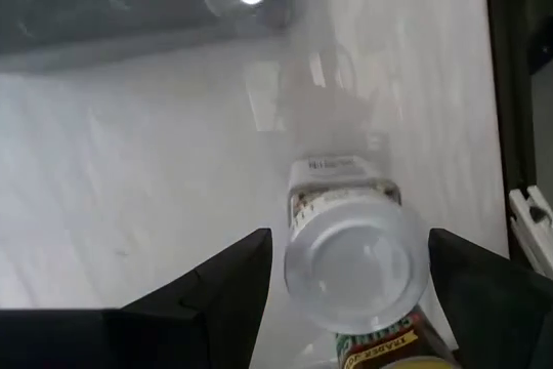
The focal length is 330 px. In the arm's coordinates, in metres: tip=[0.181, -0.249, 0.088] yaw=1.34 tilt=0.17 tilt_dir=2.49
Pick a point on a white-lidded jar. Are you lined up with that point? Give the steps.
White-lidded jar: at (354, 260)
Going straight down, the gripper lands at: (354, 245)
Offset right in the image ≈ -0.001 m
Offset up in the image ≈ -0.002 m
Image right, in the arm's axes = (cos(yaw), sin(yaw)) = (cos(1.34), sin(1.34)) = (0.229, 0.973)
Image up, in the arm's axes = (-sin(yaw), cos(yaw)) = (-0.973, 0.229)
Move = offset right · image right + offset up · image up = -0.001 · (0.229, 0.973) + (-0.002) · (-0.973, 0.229) = (0.002, -0.001) m
New position = tip + move = (0.181, -0.249) + (0.002, -0.001) = (0.183, -0.250) m
Distance to move = √(0.002² + (-0.001)²) = 0.002 m
Lined up (within 0.02 m)? 0.002 < 0.02, so yes
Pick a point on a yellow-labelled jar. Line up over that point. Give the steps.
Yellow-labelled jar: at (388, 347)
Going straight down, the gripper lands at: (354, 245)
Offset right in the image ≈ 0.016 m
Offset up in the image ≈ -0.048 m
Image right, in the arm's axes = (cos(yaw), sin(yaw)) = (cos(1.34), sin(1.34)) = (0.229, 0.973)
Image up, in the arm's axes = (-sin(yaw), cos(yaw)) = (-0.973, 0.229)
Move = offset right · image right + offset up · image up = 0.016 · (0.229, 0.973) + (-0.048) · (-0.973, 0.229) = (0.050, 0.005) m
New position = tip + move = (0.181, -0.249) + (0.050, 0.005) = (0.231, -0.244) m
Distance to move = √(0.050² + 0.005²) = 0.050 m
Lined up before the move (within 0.02 m)? 0.050 ≥ 0.02, so no
